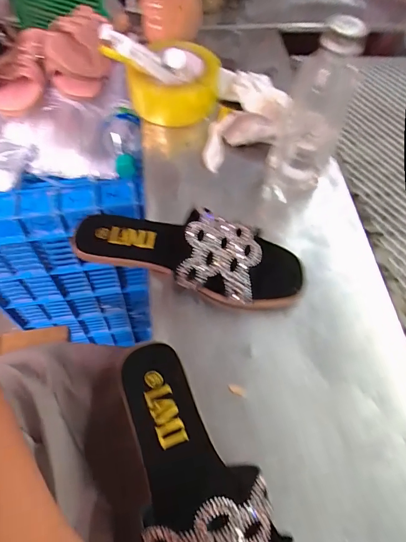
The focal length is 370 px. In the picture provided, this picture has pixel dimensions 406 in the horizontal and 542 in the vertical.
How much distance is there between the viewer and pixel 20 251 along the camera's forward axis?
0.60 metres

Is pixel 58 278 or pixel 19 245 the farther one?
pixel 58 278

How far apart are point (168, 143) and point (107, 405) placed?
33.6cm

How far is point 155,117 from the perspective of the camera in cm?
49.3

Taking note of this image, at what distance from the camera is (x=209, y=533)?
0.755ft

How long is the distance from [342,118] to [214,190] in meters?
0.16

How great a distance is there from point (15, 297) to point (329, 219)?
61.7cm

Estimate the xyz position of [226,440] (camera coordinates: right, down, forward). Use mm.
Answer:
(19, 139, 301)

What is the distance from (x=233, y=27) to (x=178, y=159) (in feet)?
1.07

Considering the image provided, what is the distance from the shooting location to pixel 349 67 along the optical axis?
33.8 centimetres

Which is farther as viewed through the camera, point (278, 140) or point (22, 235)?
point (22, 235)

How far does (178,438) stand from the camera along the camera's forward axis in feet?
0.96

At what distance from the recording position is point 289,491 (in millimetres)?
286

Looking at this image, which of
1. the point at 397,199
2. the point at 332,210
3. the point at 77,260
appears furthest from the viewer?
the point at 77,260

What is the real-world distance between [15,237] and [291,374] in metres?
0.46

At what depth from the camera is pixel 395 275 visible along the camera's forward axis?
42.5cm

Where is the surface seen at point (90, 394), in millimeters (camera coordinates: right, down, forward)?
(-131, 144, 429)

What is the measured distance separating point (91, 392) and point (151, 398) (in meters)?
0.16

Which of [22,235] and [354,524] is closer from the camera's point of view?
[354,524]

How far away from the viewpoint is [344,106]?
1.240 ft

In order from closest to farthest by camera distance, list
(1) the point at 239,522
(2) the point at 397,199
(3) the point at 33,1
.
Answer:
(1) the point at 239,522, (2) the point at 397,199, (3) the point at 33,1

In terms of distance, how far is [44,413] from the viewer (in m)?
0.38

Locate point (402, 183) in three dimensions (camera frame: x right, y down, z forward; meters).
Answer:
(0.274, -0.120, 0.503)
